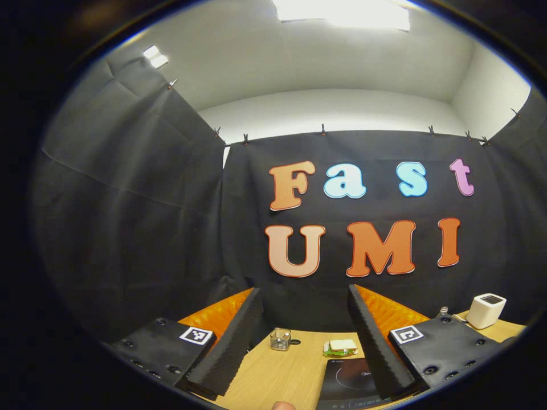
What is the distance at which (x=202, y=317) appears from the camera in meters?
0.094

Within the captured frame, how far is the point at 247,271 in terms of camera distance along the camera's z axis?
0.934 metres

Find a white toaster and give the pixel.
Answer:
(485,310)

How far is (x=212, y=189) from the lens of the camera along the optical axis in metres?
1.013

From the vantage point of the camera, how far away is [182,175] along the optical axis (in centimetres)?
78.3

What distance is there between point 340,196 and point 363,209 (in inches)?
5.53

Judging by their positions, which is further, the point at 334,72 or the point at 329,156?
the point at 334,72

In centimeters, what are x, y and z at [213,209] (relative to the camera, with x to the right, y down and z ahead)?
(-33.4, 2.6, 98.0)

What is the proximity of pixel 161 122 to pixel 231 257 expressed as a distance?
0.865m

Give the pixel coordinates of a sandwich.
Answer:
(341,346)

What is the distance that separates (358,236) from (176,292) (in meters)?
0.847

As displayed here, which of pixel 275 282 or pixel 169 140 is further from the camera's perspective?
pixel 275 282

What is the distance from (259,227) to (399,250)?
0.733 m

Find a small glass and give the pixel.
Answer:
(280, 339)

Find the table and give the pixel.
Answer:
(278, 376)

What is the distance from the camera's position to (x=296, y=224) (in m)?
0.912

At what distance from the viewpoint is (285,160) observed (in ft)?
3.567

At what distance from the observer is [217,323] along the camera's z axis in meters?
0.090

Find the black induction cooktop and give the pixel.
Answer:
[349,381]

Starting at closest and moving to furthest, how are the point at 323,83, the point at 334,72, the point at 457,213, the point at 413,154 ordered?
1. the point at 457,213
2. the point at 413,154
3. the point at 334,72
4. the point at 323,83

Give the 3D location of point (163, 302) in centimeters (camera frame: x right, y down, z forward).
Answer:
(-43.3, 40.2, 49.4)

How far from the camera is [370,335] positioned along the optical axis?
0.215 ft
